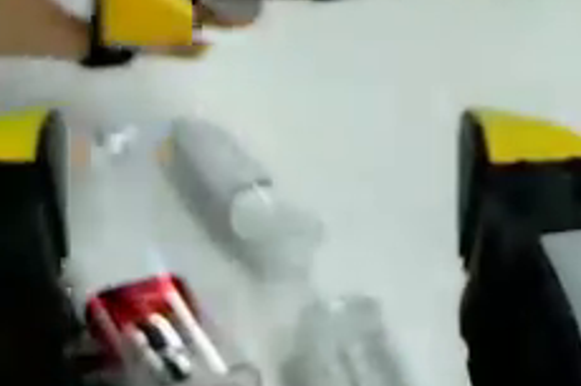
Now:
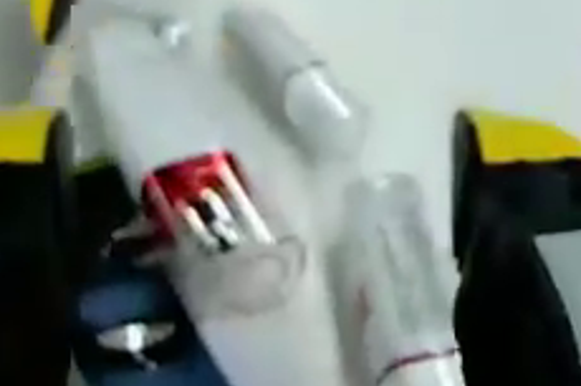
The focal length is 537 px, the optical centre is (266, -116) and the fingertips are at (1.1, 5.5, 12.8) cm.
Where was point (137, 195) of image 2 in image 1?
[81, 316]
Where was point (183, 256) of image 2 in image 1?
[133, 381]
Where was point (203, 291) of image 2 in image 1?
out of view
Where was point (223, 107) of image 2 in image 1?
[168, 231]
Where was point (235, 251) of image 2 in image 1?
[189, 381]
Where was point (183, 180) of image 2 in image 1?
[130, 303]
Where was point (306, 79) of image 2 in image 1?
[255, 195]
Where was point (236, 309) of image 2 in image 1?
out of view
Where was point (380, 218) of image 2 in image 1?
[340, 342]
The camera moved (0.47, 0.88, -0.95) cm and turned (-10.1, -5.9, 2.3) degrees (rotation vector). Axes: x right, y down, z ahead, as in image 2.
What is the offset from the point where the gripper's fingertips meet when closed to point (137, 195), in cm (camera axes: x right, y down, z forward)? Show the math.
In image 1: (81, 316)
Lens distortion: too large to triangulate
Depth by eye ~ 15.3 cm
Right of the camera ~ -4.3 cm
Down from the camera ~ 10.4 cm
Offset = (right, down, depth) - fingertips = (-4.3, 10.4, 15.3) - (1.1, 5.5, 12.8) = (-5.4, 4.9, 2.5) cm
Between the fingers? no
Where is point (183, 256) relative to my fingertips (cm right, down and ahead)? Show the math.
In image 1: (133, 381)
Lens distortion: too large to triangulate
Depth by eye ~ 13.4 cm
Right of the camera ~ -2.5 cm
Down from the camera ~ 11.4 cm
Offset = (right, down, depth) - fingertips = (-2.5, 11.4, 13.4) - (1.1, 5.5, 12.8) = (-3.6, 5.9, 0.6) cm
Between the fingers? no
